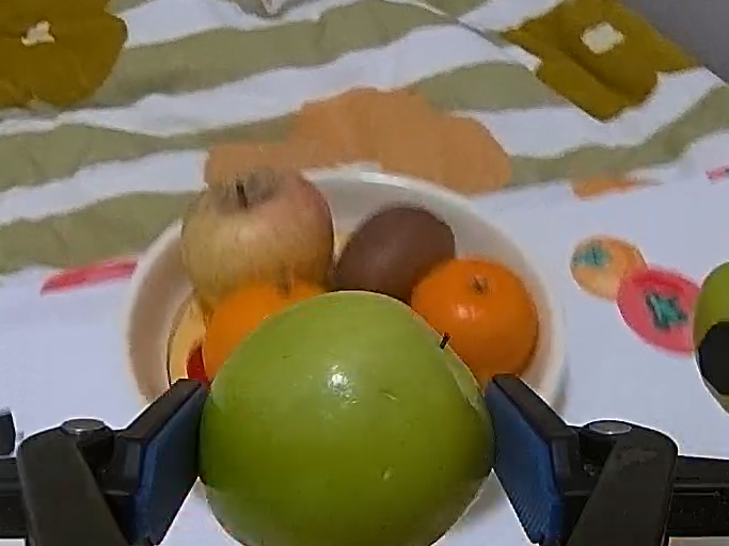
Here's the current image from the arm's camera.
Question: width check, the green apple at x=345, y=434 vs 10 cm: is it wider
Answer yes or no.
Answer: no

